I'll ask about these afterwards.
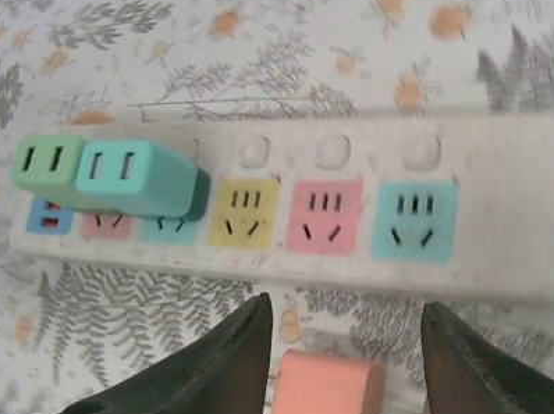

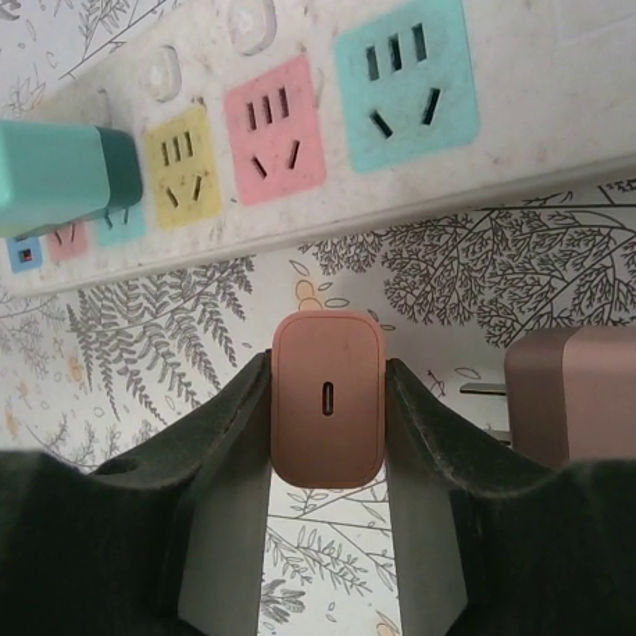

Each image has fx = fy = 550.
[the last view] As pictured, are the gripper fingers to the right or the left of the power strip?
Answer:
left
